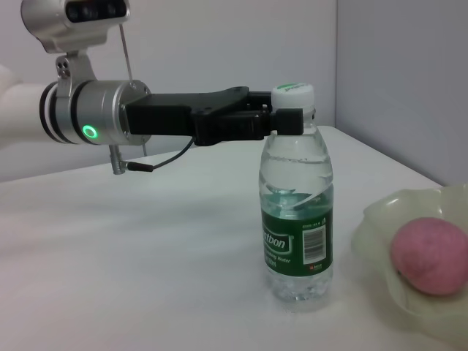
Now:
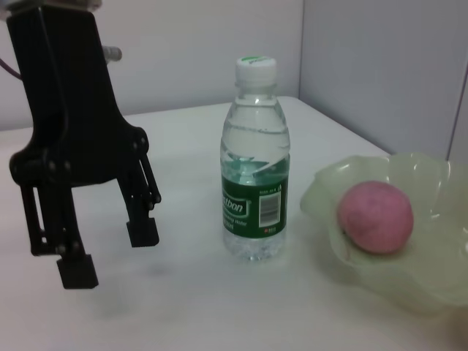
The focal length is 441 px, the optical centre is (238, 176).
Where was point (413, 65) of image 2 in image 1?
[461, 89]
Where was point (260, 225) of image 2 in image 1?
[305, 262]
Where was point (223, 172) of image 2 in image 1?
[262, 206]
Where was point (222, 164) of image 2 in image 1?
[261, 198]
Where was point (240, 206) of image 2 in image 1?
[282, 242]
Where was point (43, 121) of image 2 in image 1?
moved
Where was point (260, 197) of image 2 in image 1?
[303, 232]
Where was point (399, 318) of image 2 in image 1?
out of view
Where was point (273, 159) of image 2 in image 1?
[315, 191]
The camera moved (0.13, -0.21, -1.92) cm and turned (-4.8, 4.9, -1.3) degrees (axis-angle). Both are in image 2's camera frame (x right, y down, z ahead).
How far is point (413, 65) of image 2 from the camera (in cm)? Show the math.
Same point in image 1: (461, 89)
Lens distortion: small
Corrected for the turn = (461, 89) rotated by (4.8, -4.9, 1.3) degrees = (422, 59)
Disparity in x = 422 - 413 = 9 px, too small to triangulate
Estimated depth ~ 54.5 cm
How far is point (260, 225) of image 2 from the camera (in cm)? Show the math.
Same point in image 1: (305, 262)
Lens distortion: small
Corrected for the turn = (305, 262) rotated by (4.8, -4.9, 1.3) degrees = (265, 225)
Disparity in x = 265 - 260 = 5 px, too small to triangulate
Estimated depth ~ 37.9 cm
